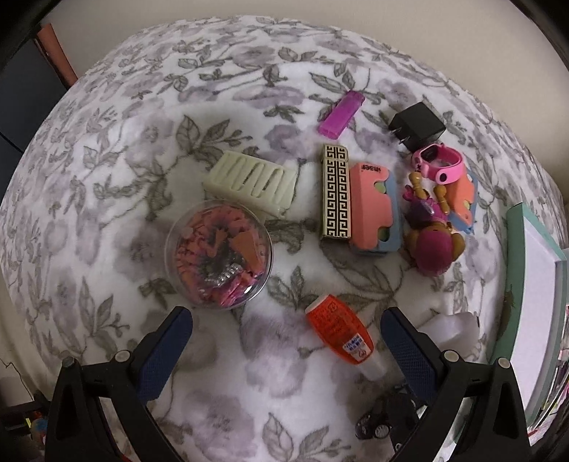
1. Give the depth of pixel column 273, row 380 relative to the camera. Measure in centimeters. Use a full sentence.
The distance from the camera to pixel column 273, row 380 is 15.9 cm.
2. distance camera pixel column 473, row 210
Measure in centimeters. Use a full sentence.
Seen from the camera, pixel column 473, row 210 lies at a depth of 18.2 cm.
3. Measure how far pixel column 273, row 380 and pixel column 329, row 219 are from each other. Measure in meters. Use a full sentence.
The distance from pixel column 273, row 380 to pixel column 329, row 219 is 0.145 m.
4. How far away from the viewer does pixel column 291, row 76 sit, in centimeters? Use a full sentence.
Looking through the camera, pixel column 291, row 76 is about 26.3 cm away.
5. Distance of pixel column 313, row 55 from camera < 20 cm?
nope
